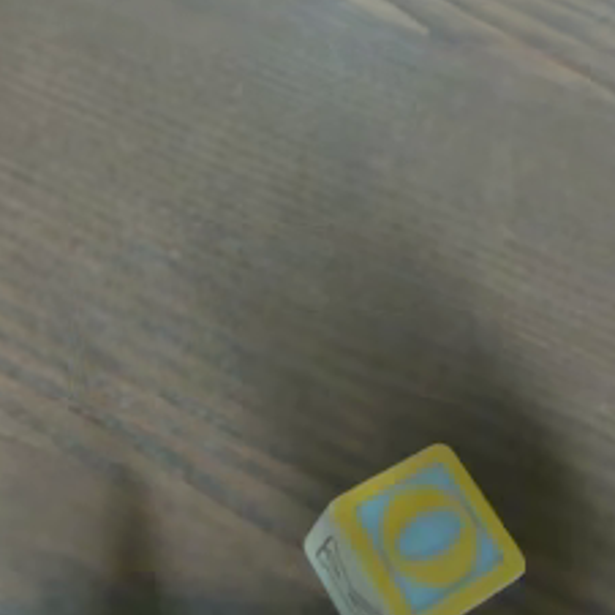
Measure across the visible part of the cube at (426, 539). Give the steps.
Physical size ≈ 3.8 cm
Endpoints: (332, 599), (486, 502)
Apparent size = √((486 − 332)² + (599 − 502)²) = 182 px
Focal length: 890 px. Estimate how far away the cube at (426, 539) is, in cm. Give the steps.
Distance from the camera = focal length × physical size ÷ apparent size = 890 × 3.8 ÷ 182 = 18.6 cm
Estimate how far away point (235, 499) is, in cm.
20.2
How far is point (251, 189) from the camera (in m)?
0.255
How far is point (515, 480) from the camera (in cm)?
21.4
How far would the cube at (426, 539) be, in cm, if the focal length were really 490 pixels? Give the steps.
Distance from the camera = focal length × physical size ÷ apparent size = 490 × 3.8 ÷ 182 = 10.2 cm
